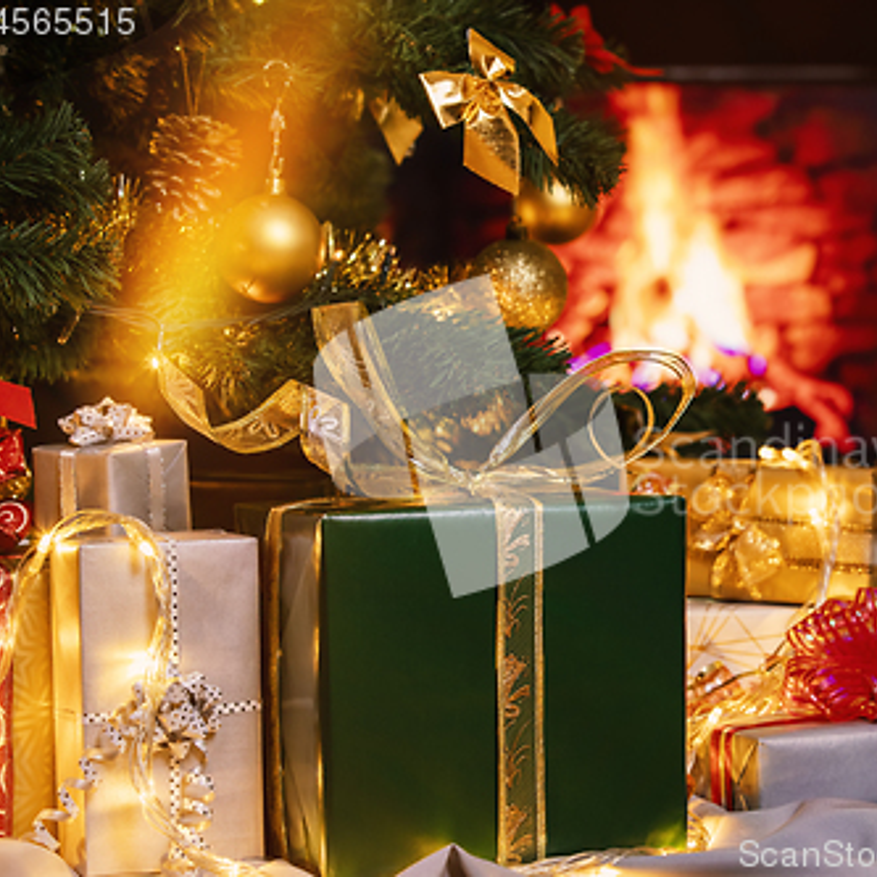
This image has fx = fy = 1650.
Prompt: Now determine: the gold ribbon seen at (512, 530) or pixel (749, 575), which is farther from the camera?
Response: Pixel (749, 575).

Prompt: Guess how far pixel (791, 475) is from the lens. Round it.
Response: 114 centimetres.

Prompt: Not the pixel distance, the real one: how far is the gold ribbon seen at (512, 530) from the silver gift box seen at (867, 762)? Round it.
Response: 27 centimetres.

